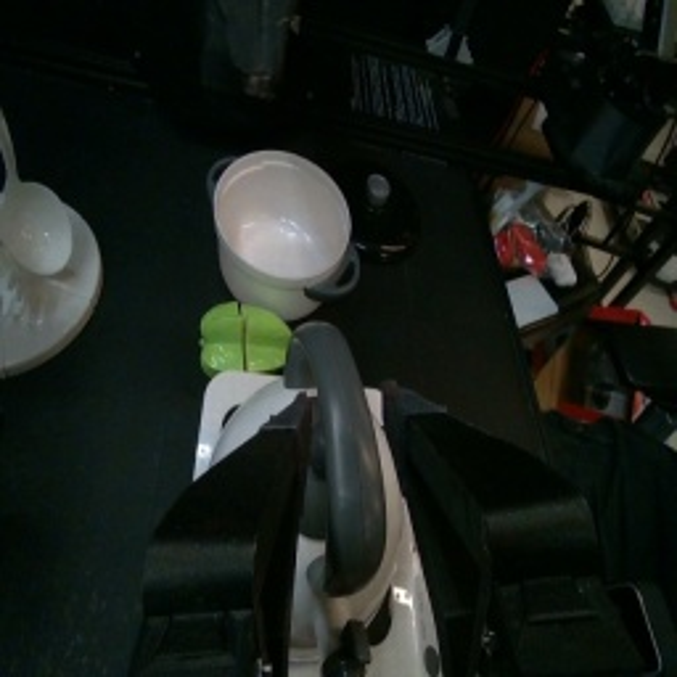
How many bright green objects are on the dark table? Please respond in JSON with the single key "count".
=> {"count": 1}
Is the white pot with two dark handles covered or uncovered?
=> The pot is uncovered.
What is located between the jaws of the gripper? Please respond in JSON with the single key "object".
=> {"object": "dark grey curved handle of a white kettle"}
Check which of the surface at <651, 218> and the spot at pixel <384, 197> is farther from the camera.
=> the surface at <651, 218>
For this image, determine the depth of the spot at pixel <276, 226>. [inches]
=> 16.8 in
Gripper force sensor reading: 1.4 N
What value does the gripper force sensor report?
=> The gripper force sensor reports 1.4 N.
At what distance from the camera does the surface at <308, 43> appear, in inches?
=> 24.1 in
